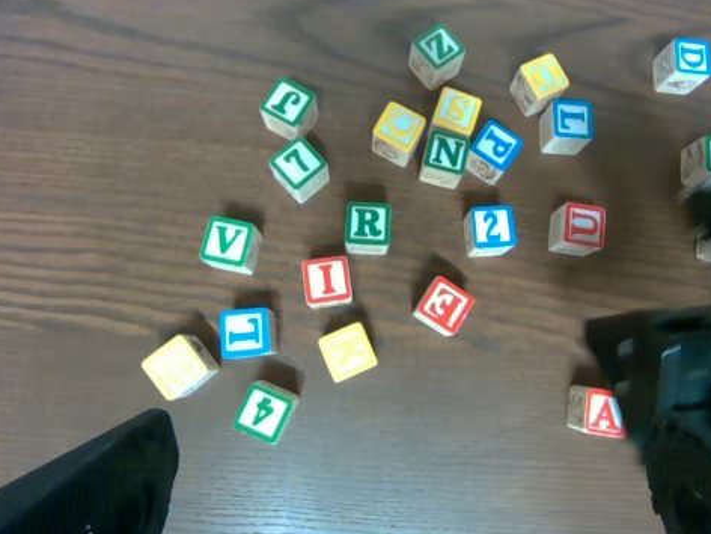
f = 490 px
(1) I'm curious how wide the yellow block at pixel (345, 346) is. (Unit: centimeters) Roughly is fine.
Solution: 3 cm
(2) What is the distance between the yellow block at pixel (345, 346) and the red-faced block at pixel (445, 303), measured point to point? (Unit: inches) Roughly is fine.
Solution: 3 in
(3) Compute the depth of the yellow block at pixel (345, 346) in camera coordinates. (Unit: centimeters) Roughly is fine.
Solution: 32 cm
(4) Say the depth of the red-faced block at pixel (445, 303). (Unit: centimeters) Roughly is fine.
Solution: 33 cm
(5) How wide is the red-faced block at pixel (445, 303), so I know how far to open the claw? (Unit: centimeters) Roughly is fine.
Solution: 3 cm
